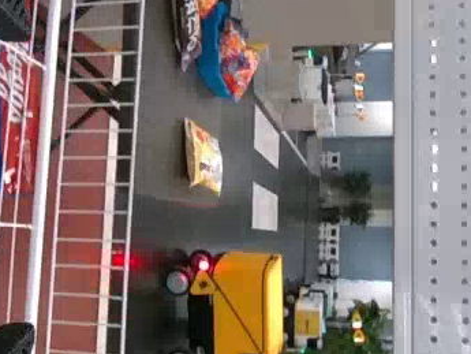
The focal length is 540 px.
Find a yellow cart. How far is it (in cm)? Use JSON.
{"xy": [232, 289], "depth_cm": 337.1}
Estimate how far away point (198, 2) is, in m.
1.47
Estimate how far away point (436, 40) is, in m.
0.47
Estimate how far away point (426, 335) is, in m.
0.45
